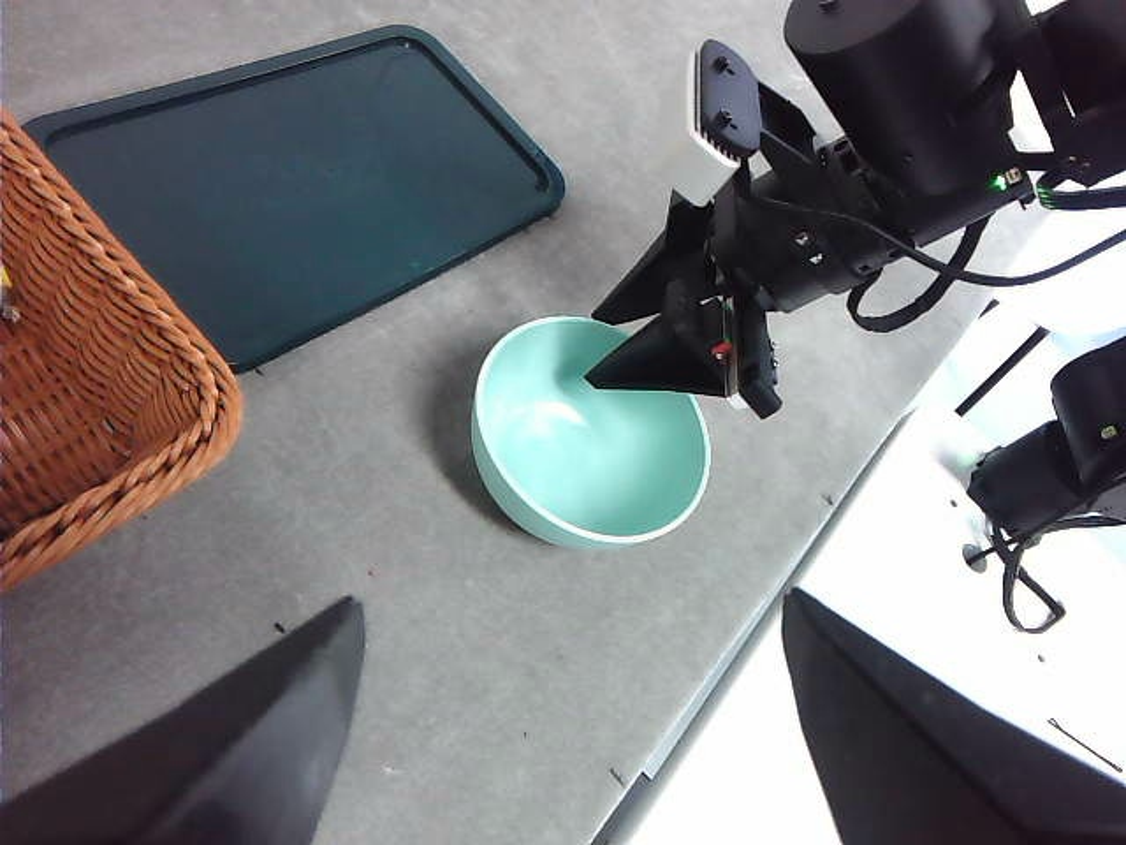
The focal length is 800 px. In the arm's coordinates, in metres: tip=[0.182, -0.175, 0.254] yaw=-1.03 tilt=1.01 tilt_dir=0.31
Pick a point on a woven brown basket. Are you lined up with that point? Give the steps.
Woven brown basket: pixel (118, 400)
Going straight down, the gripper lands at: (368, 838)
Gap right in the picture: about -0.127 m
Gap up in the picture: about 0.148 m
Picture right, in the arm's axes = (cos(yaw), sin(yaw)) = (cos(-1.03), sin(-1.03)) = (0.515, -0.857)
Picture up, in the arm's axes = (-sin(yaw), cos(yaw)) = (0.857, 0.515)
Move = gap right * picture right + gap up * picture up = -0.127 * (0.515, -0.857) + 0.148 * (0.857, 0.515) = (0.061, 0.185) m
Goal = tip + move = (0.182, -0.175) + (0.061, 0.185) = (0.243, 0.010) m
Length of the move = sqrt(0.061^2 + 0.185^2) = 0.195 m
Lined up (within 0.02 m)? 0.195 >= 0.02, so no
